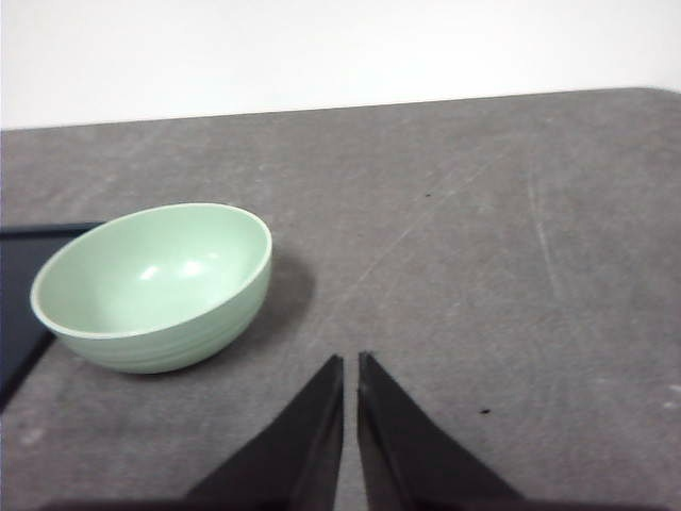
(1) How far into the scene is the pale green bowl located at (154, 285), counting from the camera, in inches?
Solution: Close to 13.9in.
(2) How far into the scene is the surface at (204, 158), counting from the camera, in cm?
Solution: Depth: 57.0cm.
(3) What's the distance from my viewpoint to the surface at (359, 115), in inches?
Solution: It's roughly 26.2in from the lens.
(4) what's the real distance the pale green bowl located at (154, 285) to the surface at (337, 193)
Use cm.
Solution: Approximately 19.5cm.
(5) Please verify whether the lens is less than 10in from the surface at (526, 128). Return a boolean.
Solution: False
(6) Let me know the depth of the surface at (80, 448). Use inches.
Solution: Its depth is about 9.7in.
